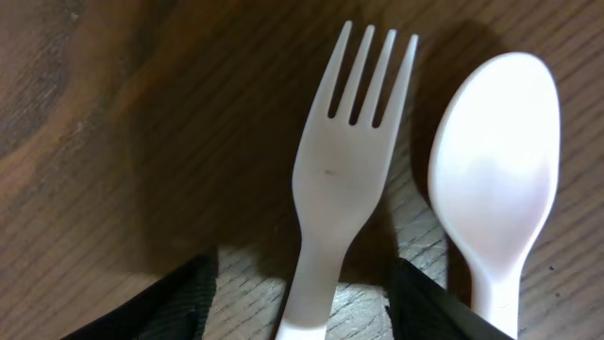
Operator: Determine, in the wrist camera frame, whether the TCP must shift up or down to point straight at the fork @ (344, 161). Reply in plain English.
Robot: Up, in the camera frame.
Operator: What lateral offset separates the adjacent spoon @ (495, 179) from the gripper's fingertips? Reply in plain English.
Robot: Looks like 5.2cm to the right.
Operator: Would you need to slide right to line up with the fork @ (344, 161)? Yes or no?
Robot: Yes
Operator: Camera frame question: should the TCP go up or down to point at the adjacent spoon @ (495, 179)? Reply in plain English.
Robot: Up, as the camera sees it.
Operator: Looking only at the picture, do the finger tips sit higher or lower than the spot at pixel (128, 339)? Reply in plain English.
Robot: In the picture, the finger tips appear higher than the spot at pixel (128, 339).
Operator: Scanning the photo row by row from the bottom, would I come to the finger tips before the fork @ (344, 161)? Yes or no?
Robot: Yes.
